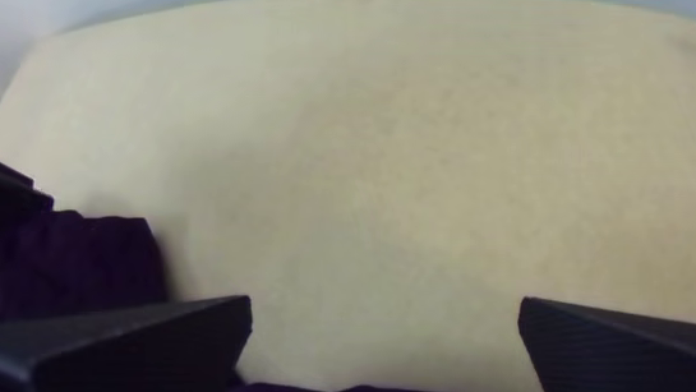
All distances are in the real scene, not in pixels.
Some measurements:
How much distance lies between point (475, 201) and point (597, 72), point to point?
6 inches.
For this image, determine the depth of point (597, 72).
11 inches.
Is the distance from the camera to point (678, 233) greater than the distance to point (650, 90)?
No.
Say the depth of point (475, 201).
10 inches.
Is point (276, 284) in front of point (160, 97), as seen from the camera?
Yes.
